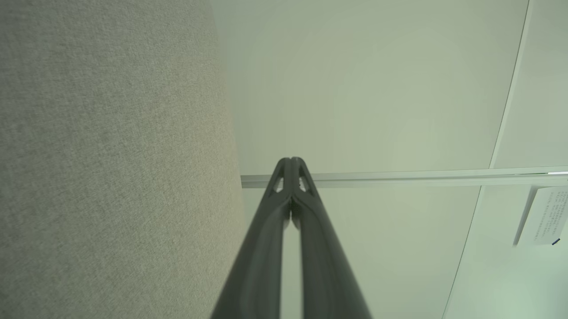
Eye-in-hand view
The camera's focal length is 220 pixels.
Could you estimate how far pixel (134, 118) is from the camera, in inches?
Answer:
7.5
For pixel (129, 285) and pixel (78, 172), whose distance to the camera is larger?
Answer:
pixel (129, 285)
Next: the table near (111, 155) or pixel (435, 169), which is closer to the camera?
Answer:
table near (111, 155)
Does the camera see pixel (357, 36) at a greater distance than pixel (445, 218)?
Answer:
No
